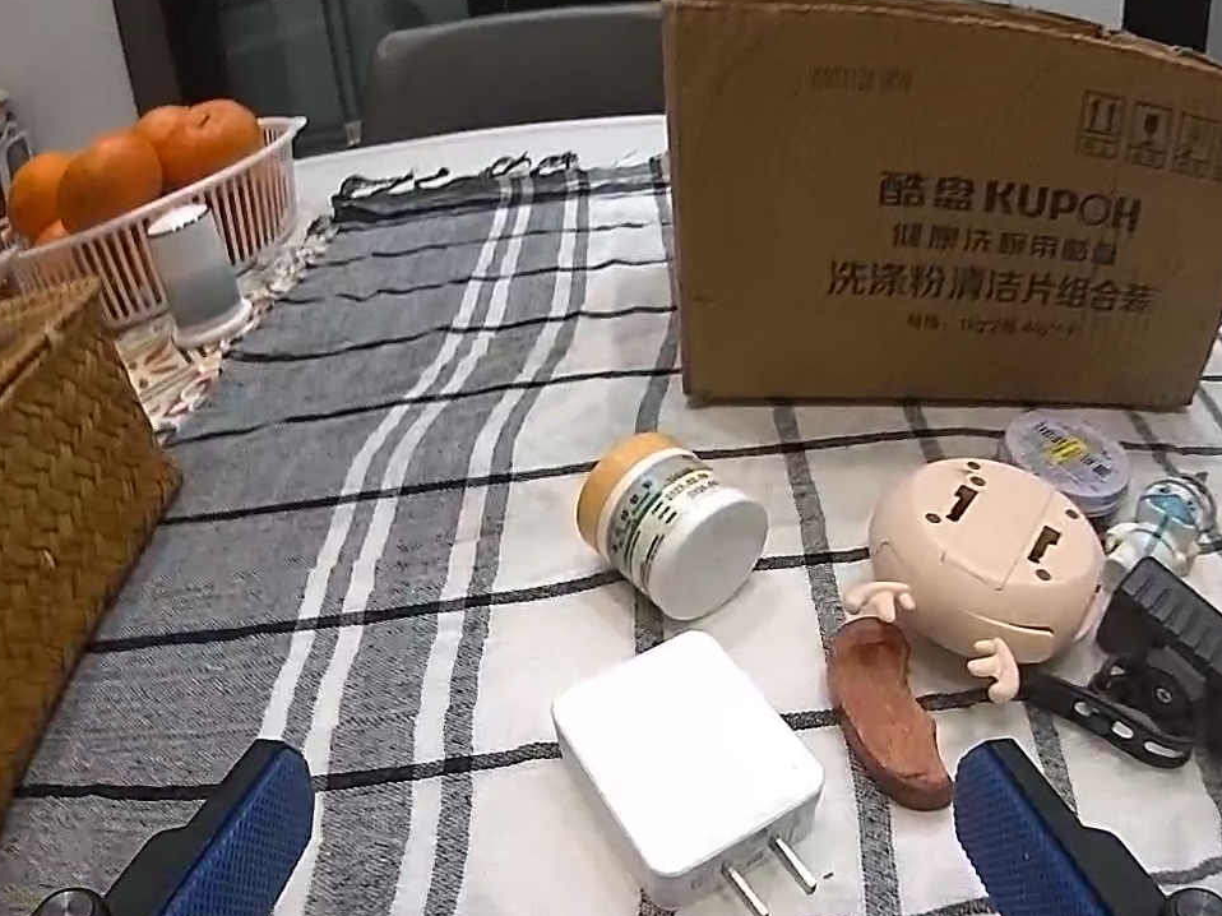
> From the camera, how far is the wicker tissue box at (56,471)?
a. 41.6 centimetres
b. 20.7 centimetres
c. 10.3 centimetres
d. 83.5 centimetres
b
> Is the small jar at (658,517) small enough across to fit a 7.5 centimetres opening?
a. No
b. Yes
b
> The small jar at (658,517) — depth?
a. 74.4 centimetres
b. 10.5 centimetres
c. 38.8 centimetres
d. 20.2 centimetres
d
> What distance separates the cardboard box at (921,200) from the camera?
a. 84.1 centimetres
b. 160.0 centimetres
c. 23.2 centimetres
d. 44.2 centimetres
c
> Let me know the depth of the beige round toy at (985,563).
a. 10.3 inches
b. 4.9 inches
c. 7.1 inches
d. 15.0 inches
c
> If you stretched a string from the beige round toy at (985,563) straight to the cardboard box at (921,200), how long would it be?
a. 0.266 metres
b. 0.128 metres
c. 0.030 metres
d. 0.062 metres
b
